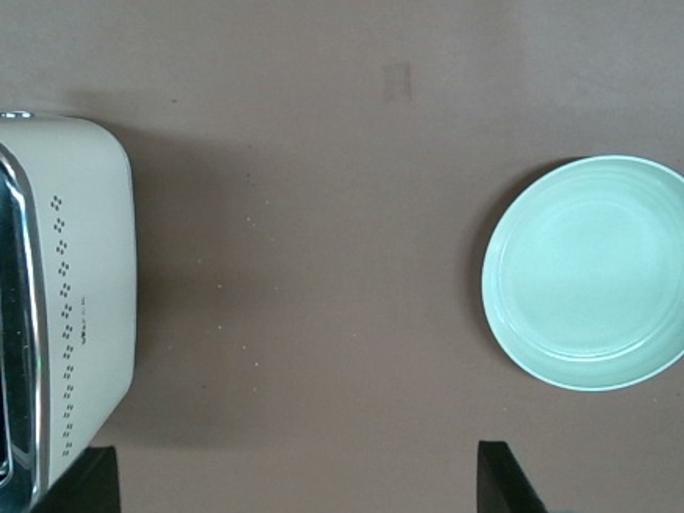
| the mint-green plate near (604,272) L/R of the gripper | right |
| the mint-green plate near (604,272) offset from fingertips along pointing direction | 34.6 cm |
